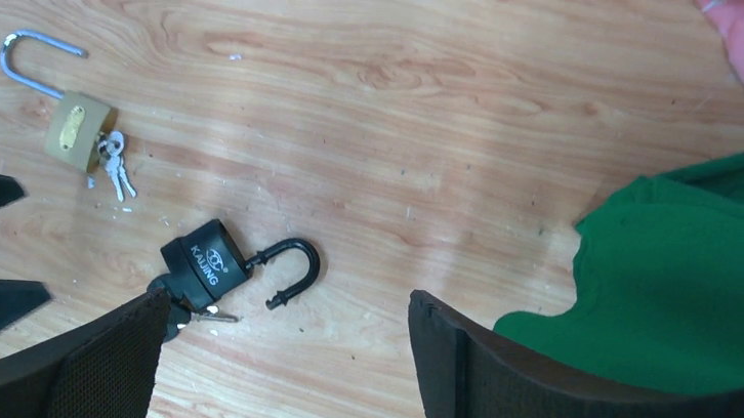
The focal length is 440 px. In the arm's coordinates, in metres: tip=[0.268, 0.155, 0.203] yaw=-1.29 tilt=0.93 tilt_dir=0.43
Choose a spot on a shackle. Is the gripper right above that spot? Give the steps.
Shackle: pixel (22, 33)
Where the gripper would land: (347, 280)
Error right in the image ≈ -0.280 m
Error up in the image ≈ 0.212 m
Image right, in the arm's axes = (cos(yaw), sin(yaw)) = (cos(-1.29), sin(-1.29)) = (0.277, -0.961)
Image up, in the arm's axes = (-sin(yaw), cos(yaw)) = (0.961, 0.277)
Move = error right * image right + error up * image up = -0.280 * (0.277, -0.961) + 0.212 * (0.961, 0.277) = (0.126, 0.328) m
New position = tip + move = (0.268, 0.155) + (0.126, 0.328) = (0.394, 0.483) m
Length of the move = sqrt(0.126^2 + 0.328^2) = 0.351 m
Lined up (within 0.02 m)? 0.351 >= 0.02, so no
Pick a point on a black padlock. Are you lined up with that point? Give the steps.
Black padlock: pixel (209, 266)
Where the gripper would land: (347, 280)
Error right in the image ≈ -0.099 m
Error up in the image ≈ 0.011 m
Image right, in the arm's axes = (cos(yaw), sin(yaw)) = (cos(-1.29), sin(-1.29)) = (0.277, -0.961)
Image up, in the arm's axes = (-sin(yaw), cos(yaw)) = (0.961, 0.277)
Move = error right * image right + error up * image up = -0.099 * (0.277, -0.961) + 0.011 * (0.961, 0.277) = (-0.017, 0.098) m
New position = tip + move = (0.268, 0.155) + (-0.017, 0.098) = (0.251, 0.253) m
Length of the move = sqrt((-0.017)^2 + 0.098^2) = 0.099 m
Lined up (within 0.02 m)? 0.099 >= 0.02, so no
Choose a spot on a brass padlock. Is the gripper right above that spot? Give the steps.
Brass padlock: pixel (82, 118)
Where the gripper would land: (347, 280)
Error right in the image ≈ -0.212 m
Error up in the image ≈ 0.130 m
Image right, in the arm's axes = (cos(yaw), sin(yaw)) = (cos(-1.29), sin(-1.29)) = (0.277, -0.961)
Image up, in the arm's axes = (-sin(yaw), cos(yaw)) = (0.961, 0.277)
Move = error right * image right + error up * image up = -0.212 * (0.277, -0.961) + 0.130 * (0.961, 0.277) = (0.066, 0.240) m
New position = tip + move = (0.268, 0.155) + (0.066, 0.240) = (0.334, 0.395) m
Length of the move = sqrt(0.066^2 + 0.240^2) = 0.249 m
Lined up (within 0.02 m)? 0.249 >= 0.02, so no
